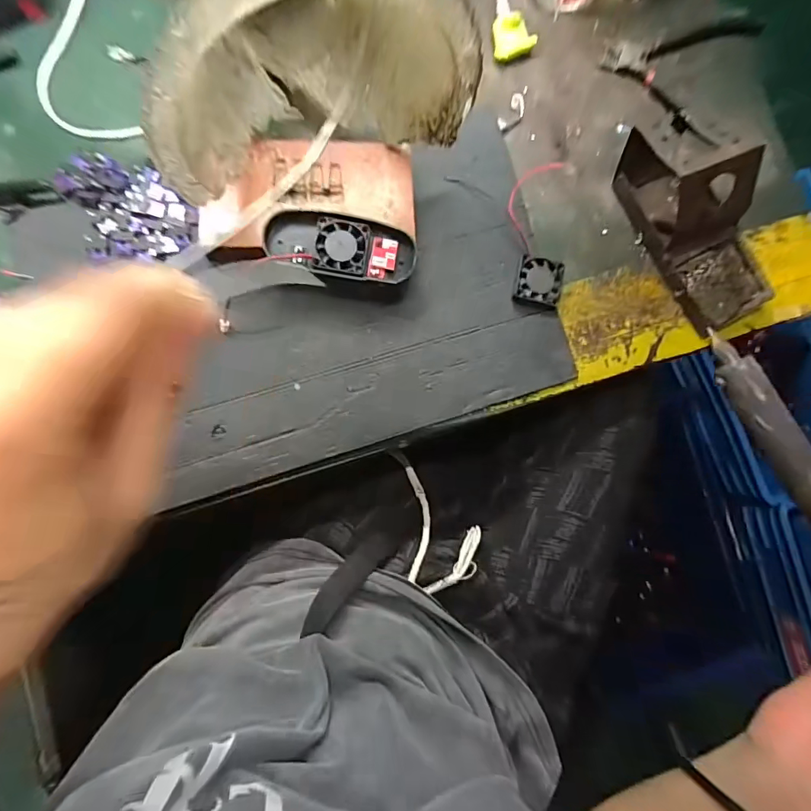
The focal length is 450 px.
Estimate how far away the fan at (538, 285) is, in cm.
39.3
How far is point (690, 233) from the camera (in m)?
0.342
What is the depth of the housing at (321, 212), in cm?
36.8
